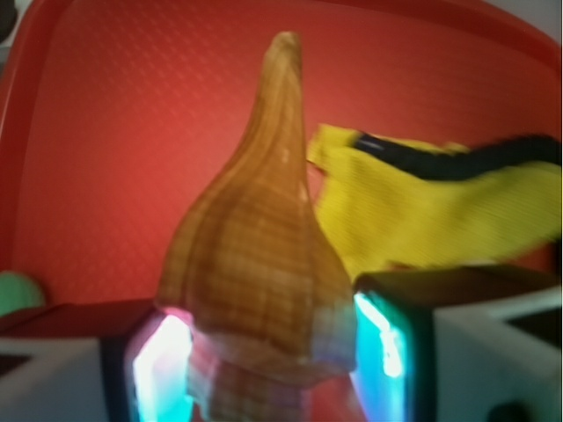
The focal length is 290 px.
Point to a red tray, then give the depth in centimetres.
[132, 132], 17 centimetres
What's the range from the camera to the surface at [105, 198]? No need to be exact. Answer in a sentence.
The z-distance from the camera to the surface at [105, 198] is 17 centimetres.
